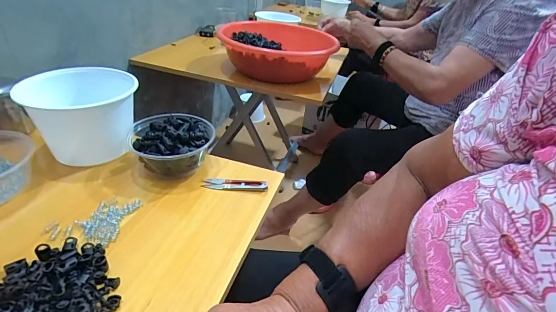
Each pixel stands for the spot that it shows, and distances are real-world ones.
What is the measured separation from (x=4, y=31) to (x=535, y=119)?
833 mm

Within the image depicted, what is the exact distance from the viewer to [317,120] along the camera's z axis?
158.6 centimetres

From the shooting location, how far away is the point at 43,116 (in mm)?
471

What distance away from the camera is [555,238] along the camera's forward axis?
0.148 meters

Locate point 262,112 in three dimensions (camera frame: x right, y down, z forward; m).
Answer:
(-0.086, -0.244, 1.771)

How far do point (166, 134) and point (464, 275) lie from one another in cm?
41.4

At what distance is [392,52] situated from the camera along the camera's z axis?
83.6 cm

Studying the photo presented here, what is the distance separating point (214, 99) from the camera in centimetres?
146.8

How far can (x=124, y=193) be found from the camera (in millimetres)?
468

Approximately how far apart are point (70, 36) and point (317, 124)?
1.109 meters

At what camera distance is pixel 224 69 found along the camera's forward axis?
3.309 ft

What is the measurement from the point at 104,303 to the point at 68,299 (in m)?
0.033

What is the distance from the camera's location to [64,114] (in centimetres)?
47.8

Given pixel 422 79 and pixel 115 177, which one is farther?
pixel 422 79

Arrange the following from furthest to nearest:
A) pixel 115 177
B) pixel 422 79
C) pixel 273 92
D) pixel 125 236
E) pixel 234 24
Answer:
pixel 234 24
pixel 273 92
pixel 422 79
pixel 115 177
pixel 125 236

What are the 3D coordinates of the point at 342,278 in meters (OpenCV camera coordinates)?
(0.062, 0.117, 0.304)

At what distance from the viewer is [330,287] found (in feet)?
0.983

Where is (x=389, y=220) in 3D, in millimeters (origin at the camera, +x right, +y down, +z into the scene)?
(112, 64, 320)

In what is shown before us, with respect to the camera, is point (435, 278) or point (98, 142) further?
point (98, 142)

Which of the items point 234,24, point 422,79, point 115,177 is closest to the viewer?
point 115,177

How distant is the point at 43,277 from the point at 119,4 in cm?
83.1

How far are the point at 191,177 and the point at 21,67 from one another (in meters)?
0.455
